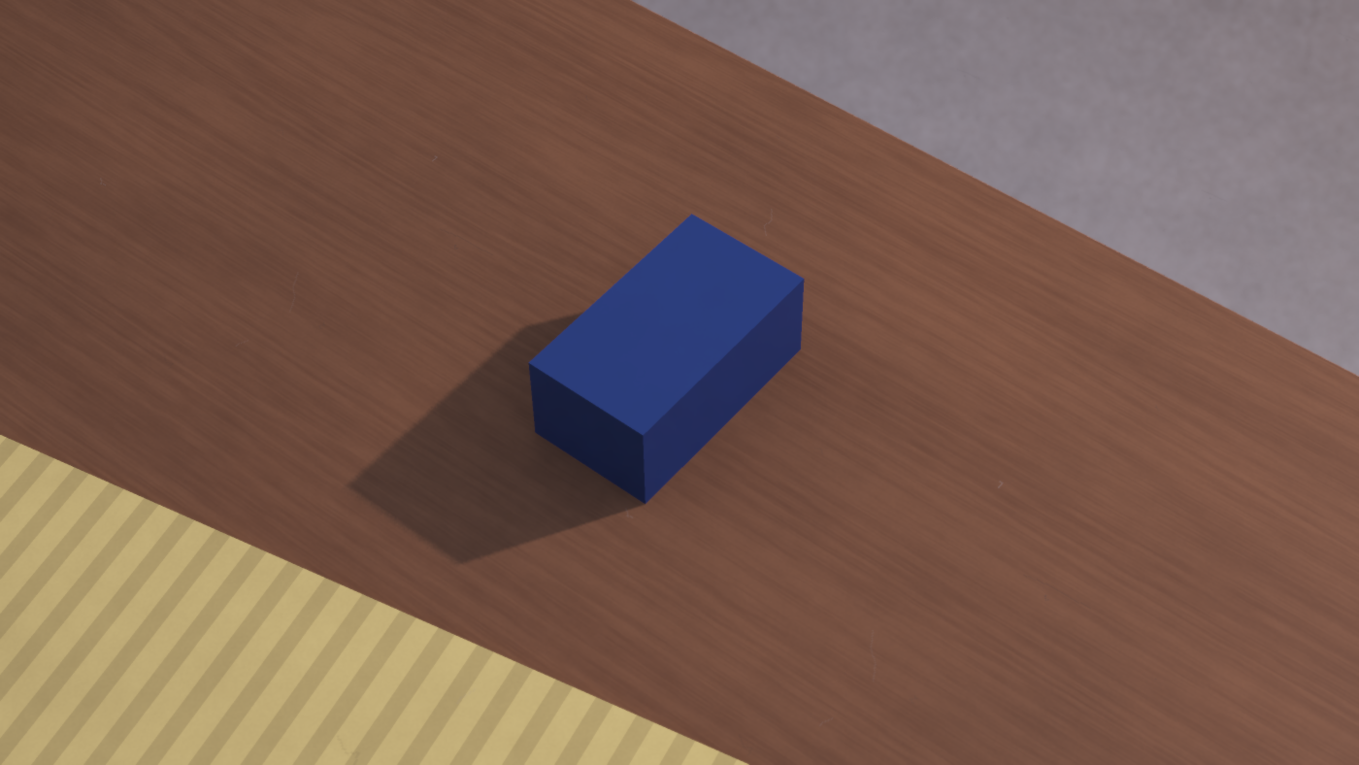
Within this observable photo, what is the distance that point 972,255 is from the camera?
1.840 ft

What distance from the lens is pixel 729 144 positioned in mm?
586

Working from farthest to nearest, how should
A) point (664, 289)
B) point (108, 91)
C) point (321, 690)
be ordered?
point (108, 91) → point (664, 289) → point (321, 690)

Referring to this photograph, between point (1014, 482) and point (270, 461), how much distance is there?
17.0 cm

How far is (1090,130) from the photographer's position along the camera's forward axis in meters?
1.620

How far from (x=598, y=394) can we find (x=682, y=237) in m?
0.051

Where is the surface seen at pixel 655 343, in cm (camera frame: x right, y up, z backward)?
(-0.5, 0.9, -51.1)

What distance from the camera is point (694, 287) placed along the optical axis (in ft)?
1.710

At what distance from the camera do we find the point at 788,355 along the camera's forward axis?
1.765 ft

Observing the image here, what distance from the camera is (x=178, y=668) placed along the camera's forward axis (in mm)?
484

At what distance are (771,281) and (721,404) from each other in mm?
31

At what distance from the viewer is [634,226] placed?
0.568 m

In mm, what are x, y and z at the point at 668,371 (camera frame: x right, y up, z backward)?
(-2, 2, -505)

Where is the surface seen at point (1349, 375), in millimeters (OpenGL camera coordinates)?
(158, 2, -536)

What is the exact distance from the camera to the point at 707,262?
0.526m

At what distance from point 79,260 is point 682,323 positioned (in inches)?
6.20

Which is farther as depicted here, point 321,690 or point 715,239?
point 715,239

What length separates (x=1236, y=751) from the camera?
47.2cm

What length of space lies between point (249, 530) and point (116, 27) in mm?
177

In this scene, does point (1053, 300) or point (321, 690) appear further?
point (1053, 300)

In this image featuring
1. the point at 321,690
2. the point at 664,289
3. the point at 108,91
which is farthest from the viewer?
the point at 108,91

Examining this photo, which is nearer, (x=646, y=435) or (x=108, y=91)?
(x=646, y=435)

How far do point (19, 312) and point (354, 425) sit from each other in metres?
0.092
